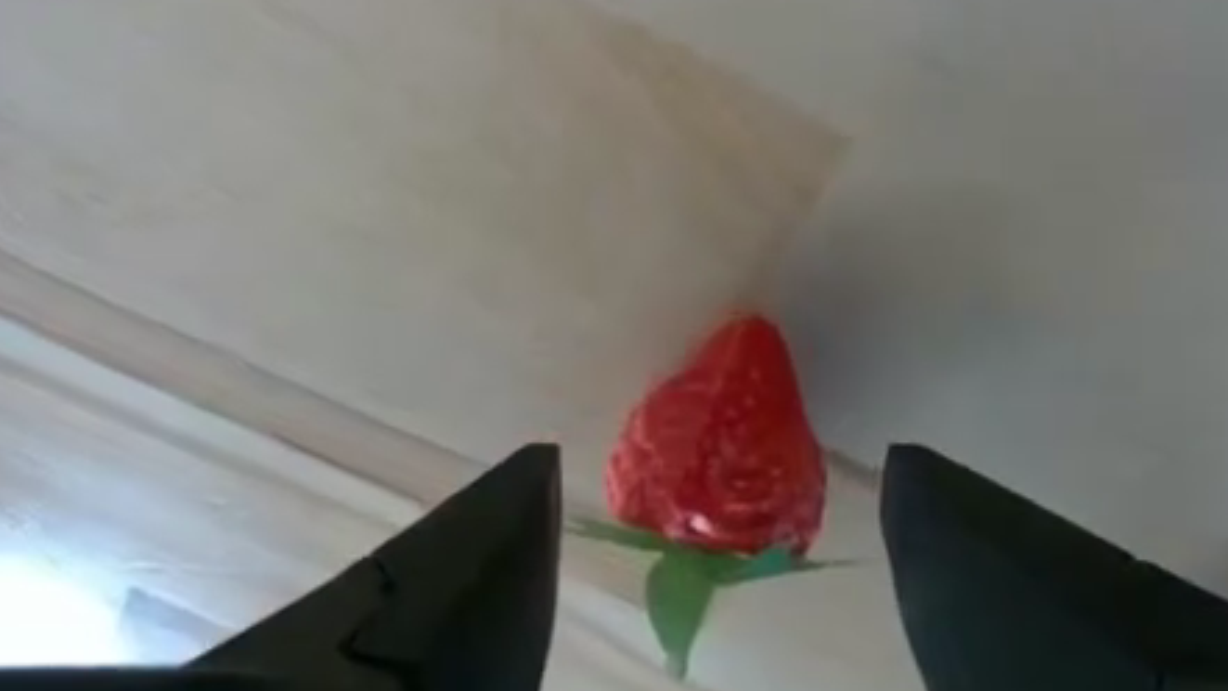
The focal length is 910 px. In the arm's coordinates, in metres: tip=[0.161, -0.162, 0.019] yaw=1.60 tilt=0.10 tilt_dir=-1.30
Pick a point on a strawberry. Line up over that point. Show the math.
Strawberry: pixel (719, 438)
Going straight down, the gripper lands at: (743, 447)
Error right in the image ≈ -0.003 m
Error up in the image ≈ 0.000 m
Image right, in the arm's axes = (cos(yaw), sin(yaw)) = (cos(1.60), sin(1.60)) = (-0.029, 1.000)
Image up, in the arm's axes = (-sin(yaw), cos(yaw)) = (-1.000, -0.029)
Move = error right × image right + error up × image up = -0.003 × (-0.029, 1.000) + 0.000 × (-1.000, -0.029) = (0.000, -0.003) m
Target = tip + move = (0.161, -0.162) + (0.000, -0.003) = (0.161, -0.165) m
Length of the move = √(0.000² + (-0.003)²) = 0.003 m
Lined up before the move (within 0.02 m)? 0.003 < 0.02, so yes
